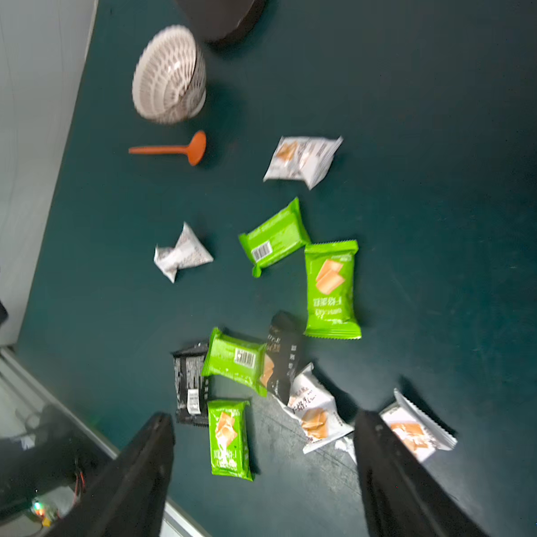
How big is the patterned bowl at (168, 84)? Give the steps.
Real span ≈ 12.6 cm
Endpoints: (168, 27), (168, 123)
Span in pixels = 123 - 27 = 96 px
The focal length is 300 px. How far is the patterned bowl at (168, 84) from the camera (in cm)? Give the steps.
Depth = focal length × real span / span in pixels = 300 × 12.6 / 96 = 39.4 cm
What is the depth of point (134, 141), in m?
0.499
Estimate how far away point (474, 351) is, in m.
0.246
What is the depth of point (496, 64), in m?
0.267
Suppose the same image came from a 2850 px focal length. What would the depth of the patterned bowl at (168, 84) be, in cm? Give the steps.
Depth = focal length × real span / span in pixels = 2850 × 12.6 / 96 = 374.1 cm
